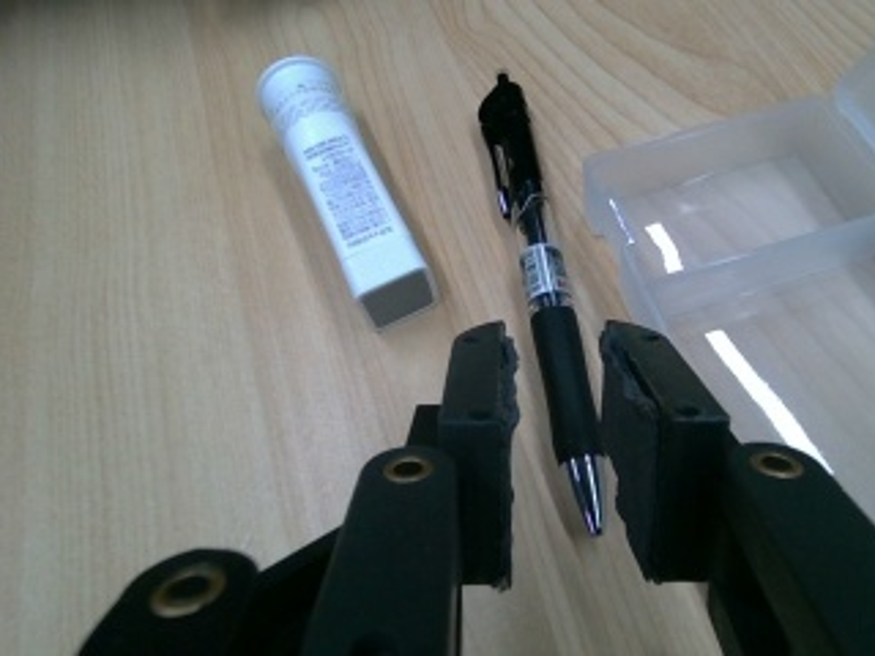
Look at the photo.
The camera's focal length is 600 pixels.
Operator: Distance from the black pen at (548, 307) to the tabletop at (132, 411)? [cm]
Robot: roughly 11.2 cm
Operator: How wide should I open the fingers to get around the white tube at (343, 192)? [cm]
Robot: Something like 1.8 cm.
